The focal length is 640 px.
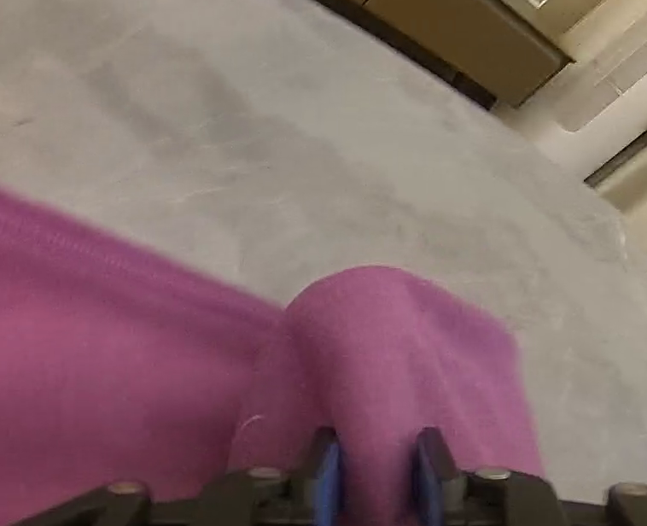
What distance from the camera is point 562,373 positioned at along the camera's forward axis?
36.4cm

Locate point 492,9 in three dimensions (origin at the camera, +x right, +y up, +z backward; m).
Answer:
(0.414, 0.644, -1.474)

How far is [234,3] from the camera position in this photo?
380mm

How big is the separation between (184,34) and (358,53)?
173 mm

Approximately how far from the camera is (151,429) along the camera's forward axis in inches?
6.88

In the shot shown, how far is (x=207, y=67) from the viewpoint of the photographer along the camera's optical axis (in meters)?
0.313

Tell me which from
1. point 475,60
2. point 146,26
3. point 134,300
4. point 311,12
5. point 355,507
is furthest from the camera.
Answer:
point 475,60

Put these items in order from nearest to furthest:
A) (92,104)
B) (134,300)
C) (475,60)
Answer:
1. (134,300)
2. (92,104)
3. (475,60)

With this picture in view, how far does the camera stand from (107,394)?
17.2 centimetres

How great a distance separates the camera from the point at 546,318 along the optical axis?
0.392 meters

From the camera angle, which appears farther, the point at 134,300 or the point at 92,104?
the point at 92,104

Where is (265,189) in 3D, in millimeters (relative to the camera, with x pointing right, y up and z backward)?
(-26, 33, -283)

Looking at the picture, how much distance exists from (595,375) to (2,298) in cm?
36.1

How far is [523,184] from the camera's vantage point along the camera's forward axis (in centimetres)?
52.2

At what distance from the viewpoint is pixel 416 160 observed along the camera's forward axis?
40.4 cm

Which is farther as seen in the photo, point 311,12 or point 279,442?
point 311,12

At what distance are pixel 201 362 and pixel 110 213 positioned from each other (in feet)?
0.206

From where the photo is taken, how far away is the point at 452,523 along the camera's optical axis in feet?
0.322

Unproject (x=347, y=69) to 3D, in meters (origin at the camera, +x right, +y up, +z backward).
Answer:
(0.015, 0.133, -0.425)

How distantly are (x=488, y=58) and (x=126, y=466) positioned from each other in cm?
162.2

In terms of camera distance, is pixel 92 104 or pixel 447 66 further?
pixel 447 66

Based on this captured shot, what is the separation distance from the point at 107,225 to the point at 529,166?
448 mm

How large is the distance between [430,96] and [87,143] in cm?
33.5
